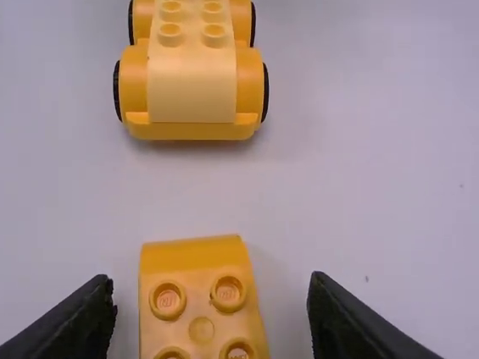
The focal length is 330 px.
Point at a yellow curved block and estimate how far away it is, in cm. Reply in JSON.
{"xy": [201, 323], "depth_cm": 8.5}
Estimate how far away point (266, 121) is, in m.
0.154
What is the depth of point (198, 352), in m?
0.081
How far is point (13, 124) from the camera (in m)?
0.148
